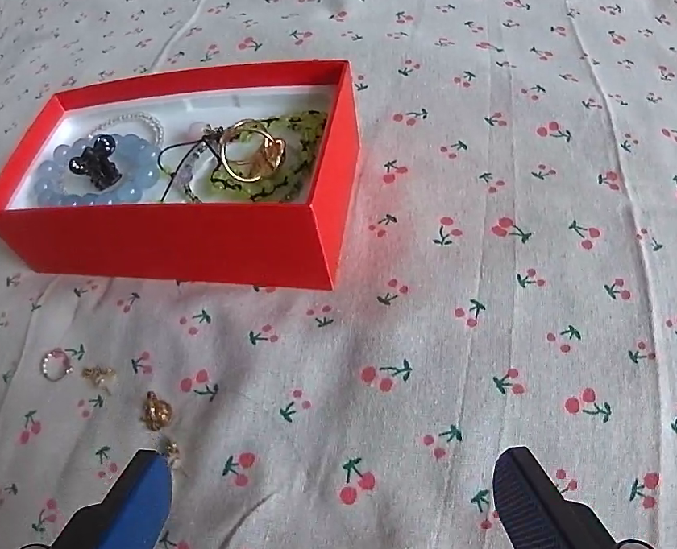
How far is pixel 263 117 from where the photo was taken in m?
0.230

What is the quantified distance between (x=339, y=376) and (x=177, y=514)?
8.3 cm

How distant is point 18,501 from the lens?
0.172 metres

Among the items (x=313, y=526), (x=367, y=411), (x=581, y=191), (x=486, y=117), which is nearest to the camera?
(x=313, y=526)

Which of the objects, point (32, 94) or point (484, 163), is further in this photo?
point (32, 94)

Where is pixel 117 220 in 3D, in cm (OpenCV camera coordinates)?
(-9.1, -2.4, 19.2)

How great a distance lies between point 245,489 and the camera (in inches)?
6.64

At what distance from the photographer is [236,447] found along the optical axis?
17.9 cm

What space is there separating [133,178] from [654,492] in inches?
10.18

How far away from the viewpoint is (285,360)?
0.638 ft

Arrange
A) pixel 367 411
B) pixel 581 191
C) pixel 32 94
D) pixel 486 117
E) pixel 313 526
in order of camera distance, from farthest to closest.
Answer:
pixel 32 94 → pixel 486 117 → pixel 581 191 → pixel 367 411 → pixel 313 526

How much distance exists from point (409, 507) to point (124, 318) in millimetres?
152

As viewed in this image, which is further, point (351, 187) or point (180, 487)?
point (351, 187)

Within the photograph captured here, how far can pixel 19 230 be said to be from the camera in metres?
0.209

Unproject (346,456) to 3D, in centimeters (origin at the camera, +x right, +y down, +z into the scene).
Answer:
(0.3, 6.6, 17.2)

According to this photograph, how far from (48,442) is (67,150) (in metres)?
0.149

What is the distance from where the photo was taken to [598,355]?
0.176 m

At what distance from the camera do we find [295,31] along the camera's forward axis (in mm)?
303

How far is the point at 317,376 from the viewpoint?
19.0 cm

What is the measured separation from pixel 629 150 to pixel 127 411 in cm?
28.1

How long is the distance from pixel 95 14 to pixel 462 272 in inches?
16.69

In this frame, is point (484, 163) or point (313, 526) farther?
point (484, 163)

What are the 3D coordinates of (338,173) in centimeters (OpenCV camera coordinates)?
(0.0, -4.3, 20.9)
